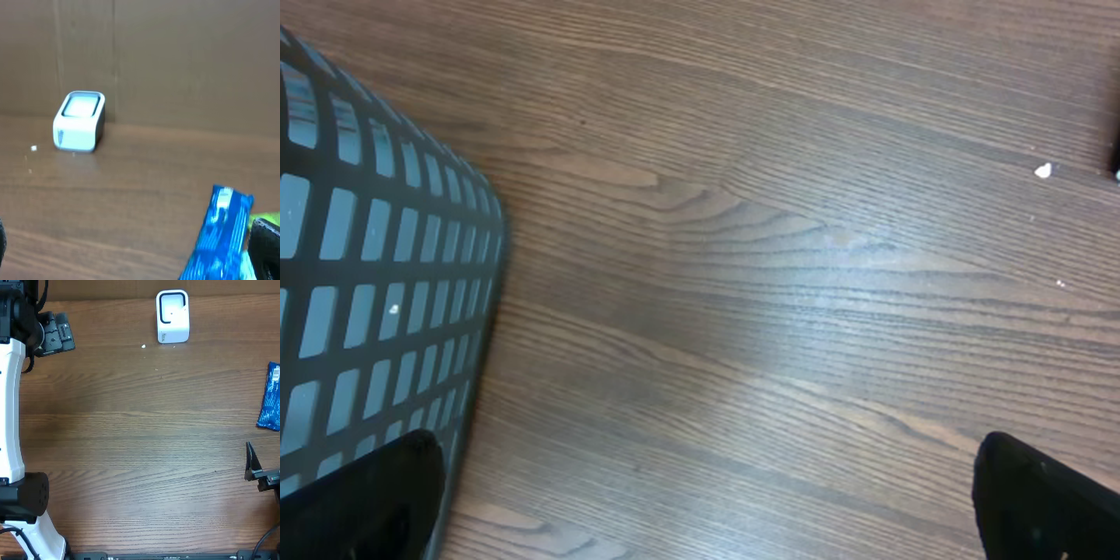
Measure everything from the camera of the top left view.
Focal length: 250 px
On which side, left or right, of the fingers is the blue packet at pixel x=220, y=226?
right
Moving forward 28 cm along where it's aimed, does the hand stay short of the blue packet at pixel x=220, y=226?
no
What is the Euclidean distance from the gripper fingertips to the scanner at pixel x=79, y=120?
418 mm
